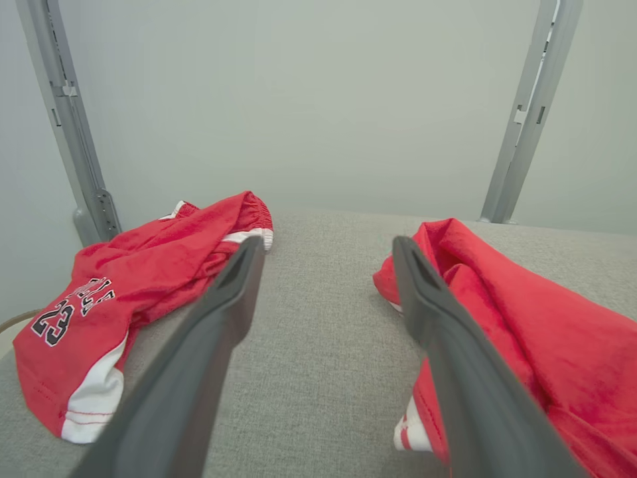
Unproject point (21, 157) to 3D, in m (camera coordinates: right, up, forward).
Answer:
(-0.539, 0.148, 0.553)

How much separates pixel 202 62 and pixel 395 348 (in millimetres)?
674

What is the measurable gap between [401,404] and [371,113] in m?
0.59

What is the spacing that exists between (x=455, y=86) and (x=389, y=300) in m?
0.54

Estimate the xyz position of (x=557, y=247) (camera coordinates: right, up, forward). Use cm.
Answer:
(30.6, -1.1, 41.1)

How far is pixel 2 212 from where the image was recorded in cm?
52.9

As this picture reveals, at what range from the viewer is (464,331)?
7.2 cm

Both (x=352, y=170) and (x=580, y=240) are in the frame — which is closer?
(x=580, y=240)

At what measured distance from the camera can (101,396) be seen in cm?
20.6

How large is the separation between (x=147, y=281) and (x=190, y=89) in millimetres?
563

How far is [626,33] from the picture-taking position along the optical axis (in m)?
0.56

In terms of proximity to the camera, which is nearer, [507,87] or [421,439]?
[421,439]

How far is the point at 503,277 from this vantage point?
0.23 meters

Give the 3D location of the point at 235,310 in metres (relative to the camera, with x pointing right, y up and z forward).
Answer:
(-0.021, -0.018, 0.080)

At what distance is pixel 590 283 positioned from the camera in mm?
340

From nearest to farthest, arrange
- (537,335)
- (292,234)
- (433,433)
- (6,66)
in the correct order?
1. (433,433)
2. (537,335)
3. (292,234)
4. (6,66)

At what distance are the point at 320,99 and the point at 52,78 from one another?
0.54 m

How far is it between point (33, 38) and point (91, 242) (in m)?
0.42

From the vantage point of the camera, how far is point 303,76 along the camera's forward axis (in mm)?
652

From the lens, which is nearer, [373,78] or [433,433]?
[433,433]

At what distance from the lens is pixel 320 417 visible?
215 mm

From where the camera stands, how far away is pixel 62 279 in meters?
0.67

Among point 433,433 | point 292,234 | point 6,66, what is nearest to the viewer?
point 433,433
